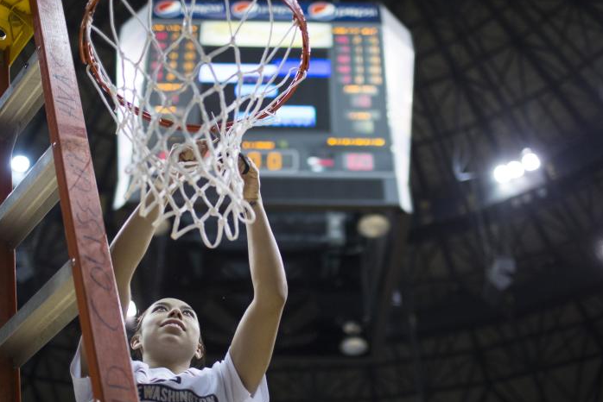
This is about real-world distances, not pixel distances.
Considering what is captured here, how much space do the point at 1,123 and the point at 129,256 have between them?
747mm

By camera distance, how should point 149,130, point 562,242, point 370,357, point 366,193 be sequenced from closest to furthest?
1. point 149,130
2. point 366,193
3. point 370,357
4. point 562,242

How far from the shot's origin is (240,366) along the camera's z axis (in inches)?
126

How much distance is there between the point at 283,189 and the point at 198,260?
369 cm

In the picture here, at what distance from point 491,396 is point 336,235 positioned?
11085 mm

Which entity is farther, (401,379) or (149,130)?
(401,379)

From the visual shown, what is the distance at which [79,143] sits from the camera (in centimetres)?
276

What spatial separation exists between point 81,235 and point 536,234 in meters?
16.2

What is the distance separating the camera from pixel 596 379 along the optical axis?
19178 mm

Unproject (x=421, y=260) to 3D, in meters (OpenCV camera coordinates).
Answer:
(2.56, 1.29, 18.38)

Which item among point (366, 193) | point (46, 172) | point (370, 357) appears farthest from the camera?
point (370, 357)

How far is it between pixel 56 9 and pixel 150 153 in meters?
0.66

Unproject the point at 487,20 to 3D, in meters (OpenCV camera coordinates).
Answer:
(3.18, -3.09, 14.83)

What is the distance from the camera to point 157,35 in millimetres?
8066

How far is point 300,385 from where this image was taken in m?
20.8

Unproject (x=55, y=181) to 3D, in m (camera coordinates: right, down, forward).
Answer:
(-0.79, -0.06, 2.74)

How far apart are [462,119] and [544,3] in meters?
2.66

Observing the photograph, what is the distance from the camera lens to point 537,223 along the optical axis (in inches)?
689

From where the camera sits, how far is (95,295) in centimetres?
239

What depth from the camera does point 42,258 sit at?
1628 cm

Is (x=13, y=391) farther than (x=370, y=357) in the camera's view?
No

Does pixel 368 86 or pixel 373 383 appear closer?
pixel 368 86

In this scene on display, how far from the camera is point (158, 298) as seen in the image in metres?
11.1
